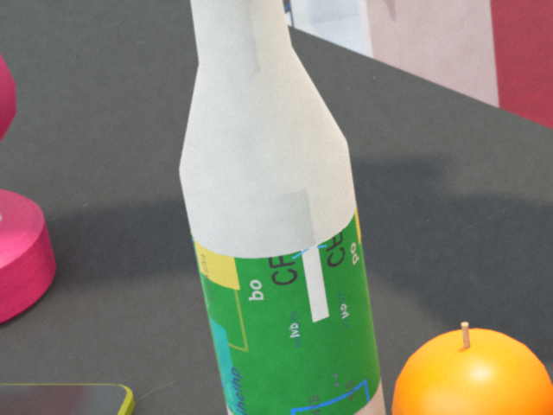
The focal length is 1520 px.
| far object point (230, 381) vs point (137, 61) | Point (137, 61). |
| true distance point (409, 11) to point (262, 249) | 167.0cm. |
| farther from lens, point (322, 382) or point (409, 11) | Point (409, 11). |
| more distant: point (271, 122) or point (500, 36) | Point (500, 36). |
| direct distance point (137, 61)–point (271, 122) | 50.2cm. |
